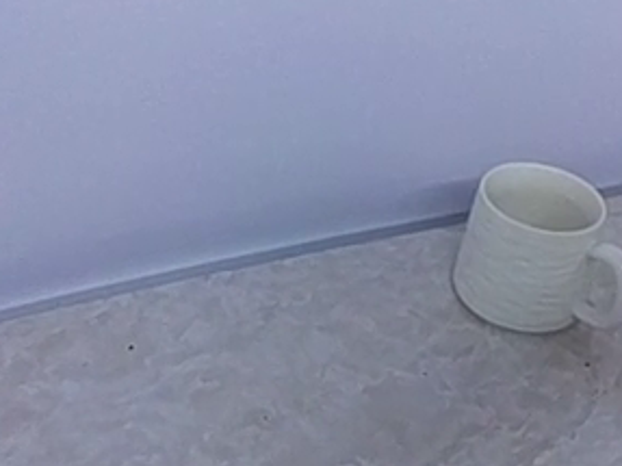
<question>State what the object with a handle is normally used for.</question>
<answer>It is normally used for drinking beverages such as coffee or tea.</answer>
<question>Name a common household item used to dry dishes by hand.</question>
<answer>A tea towel</answer>
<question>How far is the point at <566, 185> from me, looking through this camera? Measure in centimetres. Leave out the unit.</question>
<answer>52.6</answer>
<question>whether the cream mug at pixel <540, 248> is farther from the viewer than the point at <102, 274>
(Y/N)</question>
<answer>N</answer>
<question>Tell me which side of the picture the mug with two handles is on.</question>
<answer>It's on the right, but only one handle is visible.</answer>
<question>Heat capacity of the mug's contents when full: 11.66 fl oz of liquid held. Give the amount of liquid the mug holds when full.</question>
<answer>The mug holds 11.66 fl oz of liquid when full.</answer>
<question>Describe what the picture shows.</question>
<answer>A pale, textured mug sits on a mottled grey surface next to a plain bluish wall.</answer>
